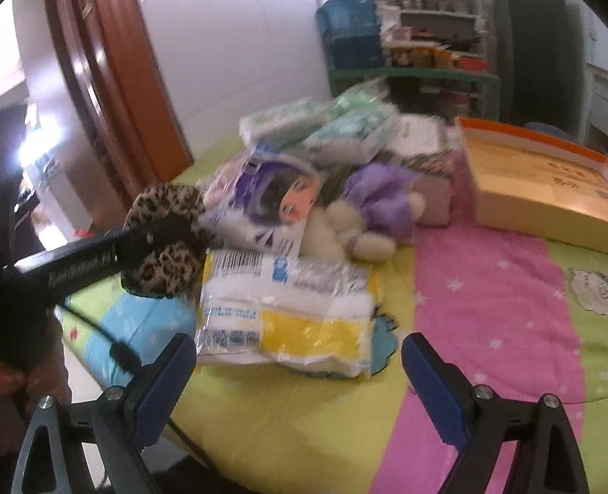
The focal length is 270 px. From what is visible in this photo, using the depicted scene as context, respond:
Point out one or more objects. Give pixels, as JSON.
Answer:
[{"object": "orange-rimmed cardboard box lid", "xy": [557, 187]}]

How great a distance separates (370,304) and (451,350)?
0.057 meters

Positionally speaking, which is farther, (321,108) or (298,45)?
(298,45)

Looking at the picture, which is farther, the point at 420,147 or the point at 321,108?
the point at 321,108

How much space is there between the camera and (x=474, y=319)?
0.142 m

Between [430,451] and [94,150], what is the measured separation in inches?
27.58

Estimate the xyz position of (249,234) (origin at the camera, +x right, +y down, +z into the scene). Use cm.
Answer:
(-3.5, -0.8, 17.6)

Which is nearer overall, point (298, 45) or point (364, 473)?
point (364, 473)

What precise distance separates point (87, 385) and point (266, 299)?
0.579ft

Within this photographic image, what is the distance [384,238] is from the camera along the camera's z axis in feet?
0.578

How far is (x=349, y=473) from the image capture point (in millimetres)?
97

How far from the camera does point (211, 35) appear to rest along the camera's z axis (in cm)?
43.9

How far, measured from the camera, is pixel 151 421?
6.3 cm

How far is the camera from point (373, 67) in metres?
1.056

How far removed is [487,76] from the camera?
813 mm

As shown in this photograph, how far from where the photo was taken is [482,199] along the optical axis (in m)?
0.180

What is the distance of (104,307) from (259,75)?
67.2 cm

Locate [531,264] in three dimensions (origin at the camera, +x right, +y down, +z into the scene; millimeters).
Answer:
(174, 11, 155)
